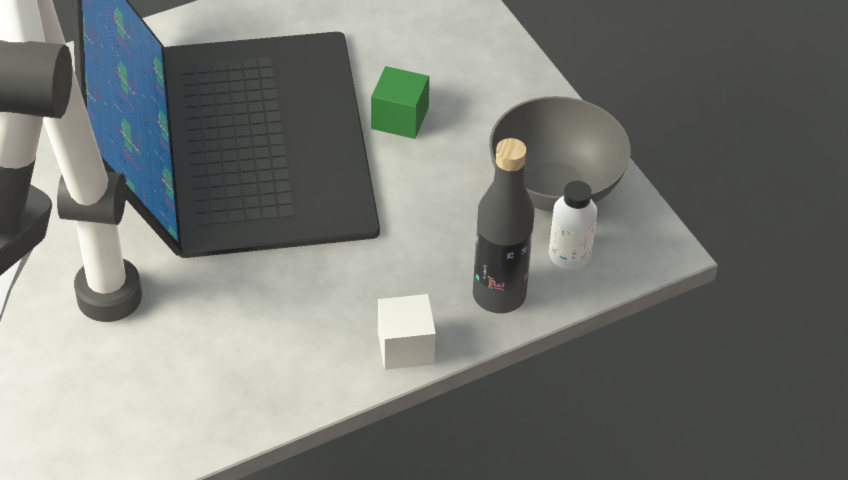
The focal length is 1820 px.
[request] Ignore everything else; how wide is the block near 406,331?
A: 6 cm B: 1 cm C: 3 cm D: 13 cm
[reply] A
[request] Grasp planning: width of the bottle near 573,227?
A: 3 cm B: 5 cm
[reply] B
